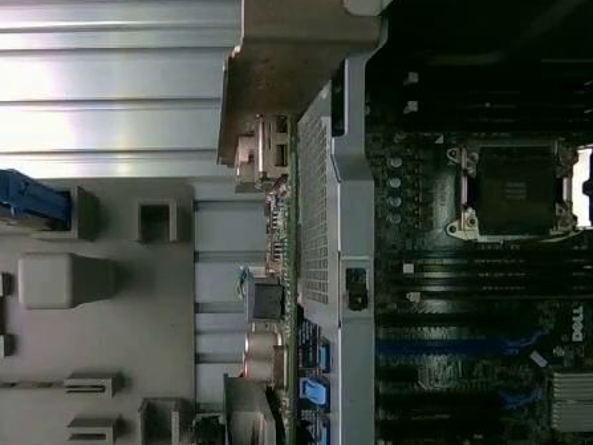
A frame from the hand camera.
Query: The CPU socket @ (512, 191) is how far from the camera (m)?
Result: 0.385
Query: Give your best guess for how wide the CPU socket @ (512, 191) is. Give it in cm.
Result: 8.5
